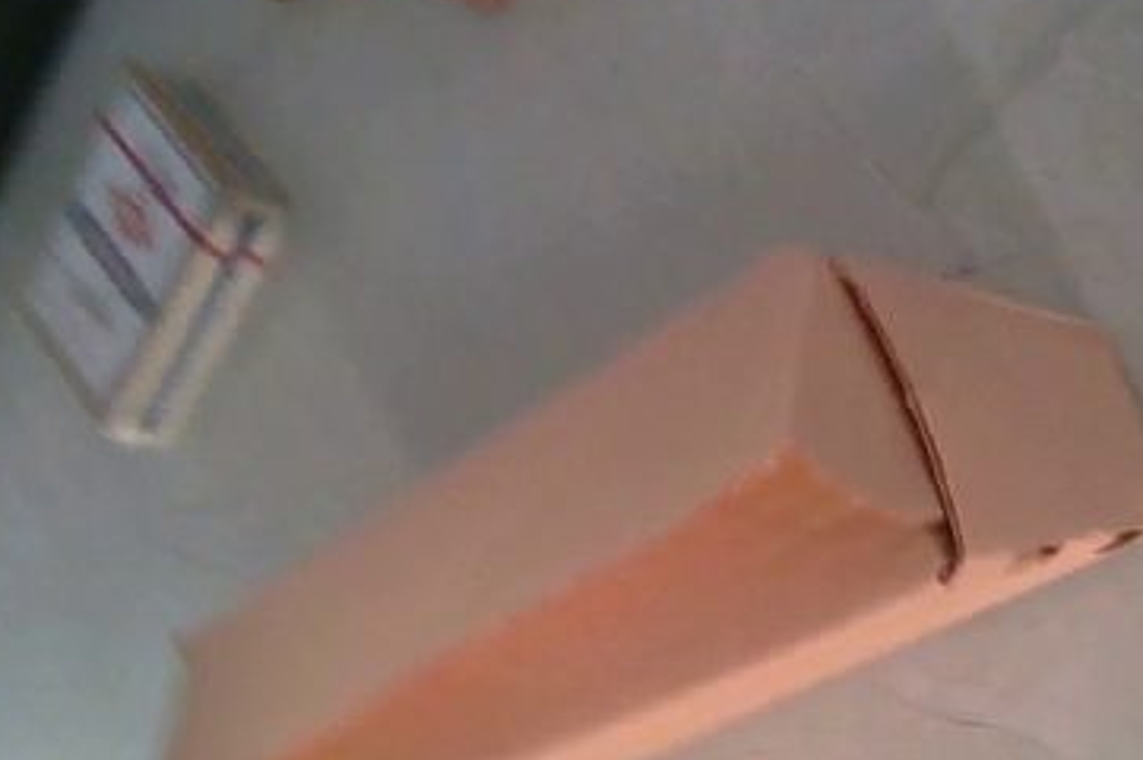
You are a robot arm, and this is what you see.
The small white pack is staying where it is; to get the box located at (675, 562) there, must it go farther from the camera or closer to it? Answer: farther
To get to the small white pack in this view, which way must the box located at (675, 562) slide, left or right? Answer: left
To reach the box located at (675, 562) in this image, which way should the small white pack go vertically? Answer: down
